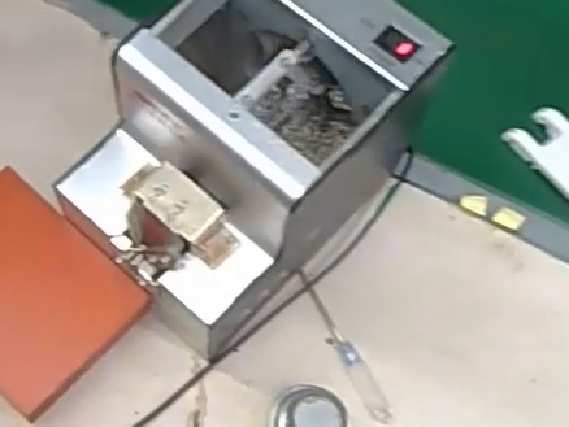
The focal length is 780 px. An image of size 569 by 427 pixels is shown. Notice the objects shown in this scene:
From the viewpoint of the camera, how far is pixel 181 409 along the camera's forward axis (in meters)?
0.463

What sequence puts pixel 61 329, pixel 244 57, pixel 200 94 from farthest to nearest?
pixel 244 57 > pixel 61 329 > pixel 200 94

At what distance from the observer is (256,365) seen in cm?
49.0

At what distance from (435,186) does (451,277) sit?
0.063 m

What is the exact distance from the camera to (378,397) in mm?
489

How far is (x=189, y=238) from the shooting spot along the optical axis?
0.410 meters

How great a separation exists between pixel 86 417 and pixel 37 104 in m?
0.235

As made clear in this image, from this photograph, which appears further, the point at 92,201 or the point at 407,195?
the point at 407,195

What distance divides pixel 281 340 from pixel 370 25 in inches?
7.72

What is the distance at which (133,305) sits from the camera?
0.451m

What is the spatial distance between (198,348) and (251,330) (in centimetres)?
3.6

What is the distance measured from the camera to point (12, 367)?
428 mm

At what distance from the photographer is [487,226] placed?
1.786 ft

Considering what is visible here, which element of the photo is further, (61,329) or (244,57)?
(244,57)

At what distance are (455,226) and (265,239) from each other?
0.544 ft

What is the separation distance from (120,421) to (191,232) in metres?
0.135

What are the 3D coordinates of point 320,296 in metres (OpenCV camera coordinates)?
(0.022, 0.054, 0.508)

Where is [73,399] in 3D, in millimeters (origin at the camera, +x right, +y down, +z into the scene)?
(-130, 115, 462)

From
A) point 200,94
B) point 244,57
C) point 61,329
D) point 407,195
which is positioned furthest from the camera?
point 407,195

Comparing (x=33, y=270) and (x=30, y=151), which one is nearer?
(x=33, y=270)

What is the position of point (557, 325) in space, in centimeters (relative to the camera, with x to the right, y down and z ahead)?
(17.1, 7.3, 52.5)

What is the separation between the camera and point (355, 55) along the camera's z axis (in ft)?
1.371

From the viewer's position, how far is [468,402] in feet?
1.629
